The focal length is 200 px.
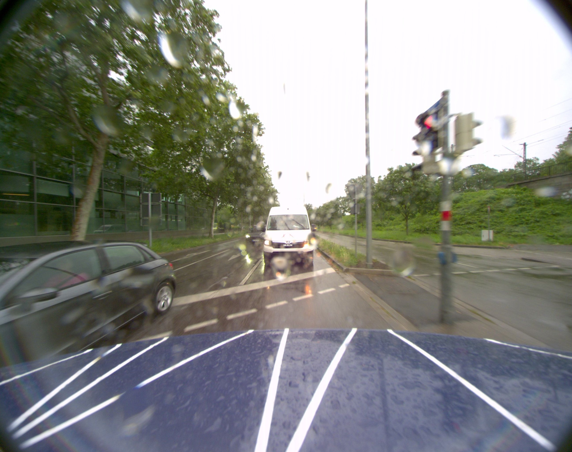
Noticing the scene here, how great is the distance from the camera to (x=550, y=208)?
18.9 metres

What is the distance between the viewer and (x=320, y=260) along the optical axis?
9.64m

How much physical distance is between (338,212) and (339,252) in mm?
44401

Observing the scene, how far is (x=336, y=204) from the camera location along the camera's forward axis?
52.8 m

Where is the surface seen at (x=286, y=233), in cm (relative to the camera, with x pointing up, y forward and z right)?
(-21, 754, -1)

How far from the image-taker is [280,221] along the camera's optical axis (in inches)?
383

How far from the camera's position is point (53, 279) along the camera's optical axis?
7.55 ft

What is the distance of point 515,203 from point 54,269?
33037 millimetres

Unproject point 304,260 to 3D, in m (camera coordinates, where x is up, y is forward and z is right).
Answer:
(-1.24, 7.76, 0.68)

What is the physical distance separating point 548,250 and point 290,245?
1804 cm

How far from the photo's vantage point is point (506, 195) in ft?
75.9

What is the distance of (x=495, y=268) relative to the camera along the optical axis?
25.8 feet

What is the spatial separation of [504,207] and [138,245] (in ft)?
117

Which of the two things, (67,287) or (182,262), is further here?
(182,262)

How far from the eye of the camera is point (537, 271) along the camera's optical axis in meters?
7.28

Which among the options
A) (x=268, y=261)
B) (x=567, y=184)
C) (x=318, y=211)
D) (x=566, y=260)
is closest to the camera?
(x=268, y=261)

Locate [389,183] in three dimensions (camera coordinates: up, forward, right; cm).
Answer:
(506, 2304, 1173)

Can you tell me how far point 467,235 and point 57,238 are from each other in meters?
36.2

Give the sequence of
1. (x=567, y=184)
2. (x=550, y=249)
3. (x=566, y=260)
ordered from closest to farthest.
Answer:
1. (x=566, y=260)
2. (x=550, y=249)
3. (x=567, y=184)

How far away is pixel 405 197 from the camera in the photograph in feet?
70.0

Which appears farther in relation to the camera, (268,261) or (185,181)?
(185,181)

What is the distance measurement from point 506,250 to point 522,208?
11.0 m

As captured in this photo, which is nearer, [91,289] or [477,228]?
[91,289]
